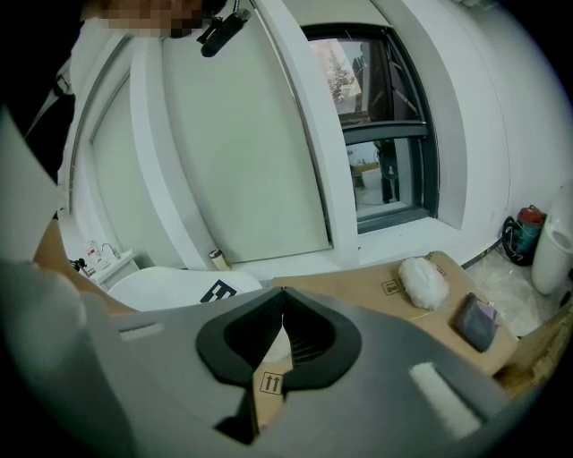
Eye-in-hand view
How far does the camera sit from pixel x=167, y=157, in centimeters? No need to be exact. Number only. 62
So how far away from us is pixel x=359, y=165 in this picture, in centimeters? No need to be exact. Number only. 90
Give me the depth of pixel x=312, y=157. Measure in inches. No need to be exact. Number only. 25
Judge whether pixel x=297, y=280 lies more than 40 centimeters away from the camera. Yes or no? yes
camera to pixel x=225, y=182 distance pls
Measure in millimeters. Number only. 734
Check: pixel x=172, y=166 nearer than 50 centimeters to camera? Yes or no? no
